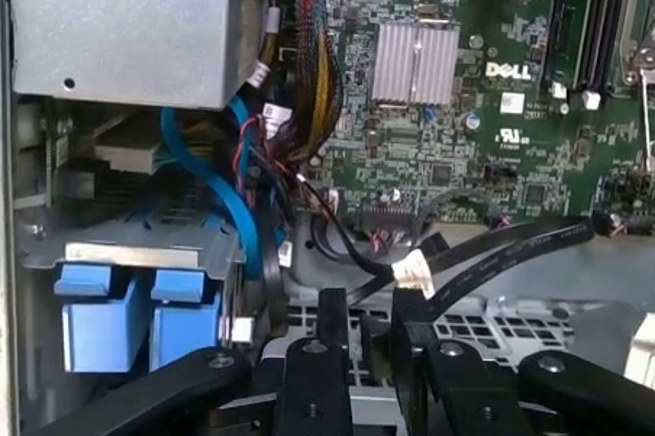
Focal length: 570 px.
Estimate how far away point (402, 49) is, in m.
0.309
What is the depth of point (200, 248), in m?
0.200
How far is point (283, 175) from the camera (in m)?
0.253
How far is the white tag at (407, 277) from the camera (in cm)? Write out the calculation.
True span: about 1.4 cm
Edge pixels: (394, 282), (429, 271)
Span in the image = sqrt((429 - 394)^2 + (282 - 271)^2) = 37 px
Depth = focal length * true span / span in the image = 570 * 1.4 / 37 = 21.6 cm
